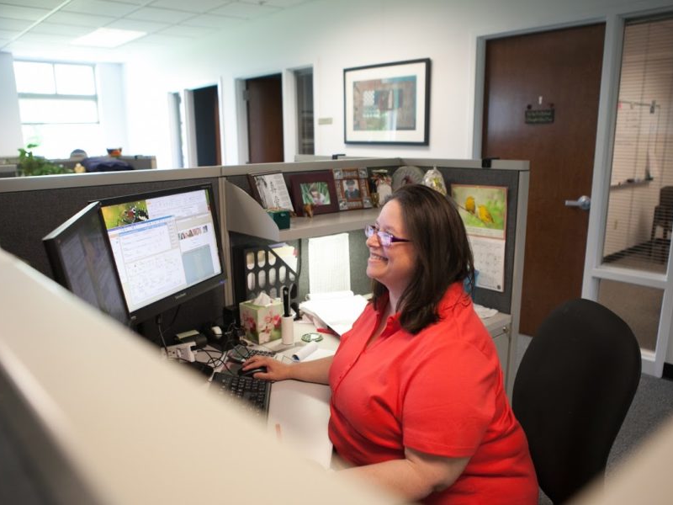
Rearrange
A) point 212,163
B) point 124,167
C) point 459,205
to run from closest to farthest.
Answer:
point 459,205, point 124,167, point 212,163

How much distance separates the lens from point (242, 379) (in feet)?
4.33

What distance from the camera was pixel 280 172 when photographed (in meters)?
1.81

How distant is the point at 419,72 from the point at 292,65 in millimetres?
1464

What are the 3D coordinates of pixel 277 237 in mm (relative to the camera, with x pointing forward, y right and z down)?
(1542, -178, -44)

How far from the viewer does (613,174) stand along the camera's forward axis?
276 centimetres

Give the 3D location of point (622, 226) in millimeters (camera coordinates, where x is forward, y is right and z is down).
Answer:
(2781, 1525, -137)

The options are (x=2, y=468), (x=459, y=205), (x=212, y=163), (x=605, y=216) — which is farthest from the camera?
(x=212, y=163)

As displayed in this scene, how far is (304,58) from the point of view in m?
4.46

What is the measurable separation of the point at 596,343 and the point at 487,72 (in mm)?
2594

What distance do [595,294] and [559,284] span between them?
0.72 feet

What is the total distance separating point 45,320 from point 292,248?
60.3 inches

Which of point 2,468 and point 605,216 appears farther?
point 605,216

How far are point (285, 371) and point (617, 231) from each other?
87.1 inches

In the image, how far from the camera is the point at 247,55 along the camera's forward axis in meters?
5.09

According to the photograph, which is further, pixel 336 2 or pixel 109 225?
pixel 336 2

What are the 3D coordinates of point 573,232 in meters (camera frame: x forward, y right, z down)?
(2.95, 1.34, -0.11)

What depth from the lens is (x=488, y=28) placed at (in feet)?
10.3

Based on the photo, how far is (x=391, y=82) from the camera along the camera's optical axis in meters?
3.77

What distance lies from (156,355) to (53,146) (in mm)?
8344

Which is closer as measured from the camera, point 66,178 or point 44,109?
point 66,178

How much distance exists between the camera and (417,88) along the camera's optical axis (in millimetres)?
3606

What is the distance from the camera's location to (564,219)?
2.98 m
